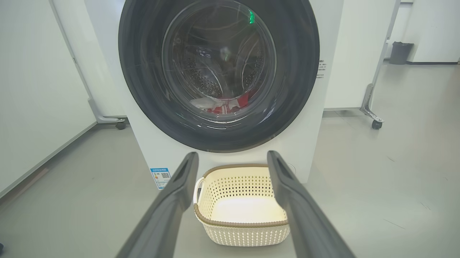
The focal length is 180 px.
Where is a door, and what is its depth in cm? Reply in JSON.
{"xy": [144, 100], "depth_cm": 45.4}
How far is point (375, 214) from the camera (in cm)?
55.9
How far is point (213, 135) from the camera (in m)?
0.499
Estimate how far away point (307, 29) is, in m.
0.366
